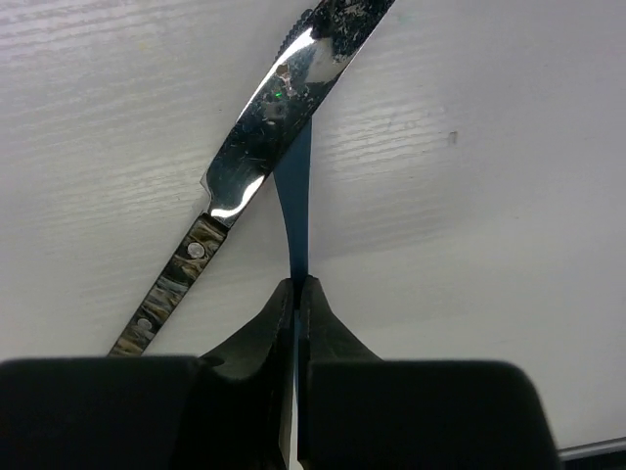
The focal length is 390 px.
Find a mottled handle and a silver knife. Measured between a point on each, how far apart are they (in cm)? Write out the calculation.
Mottled handle: pixel (205, 237), depth ~ 14.8 cm
Silver knife: pixel (318, 51), depth ~ 11.5 cm
Difference across the image ~ 7.0 cm
Depth difference = 14.8 - 11.5 = 3.3 cm
Total distance = sqrt(difference across the image**2 + depth difference**2) = sqrt(7.0**2 + 3.3**2) = 7.7 cm
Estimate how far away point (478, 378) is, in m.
0.03
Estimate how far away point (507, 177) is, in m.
0.16
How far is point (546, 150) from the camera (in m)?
0.15
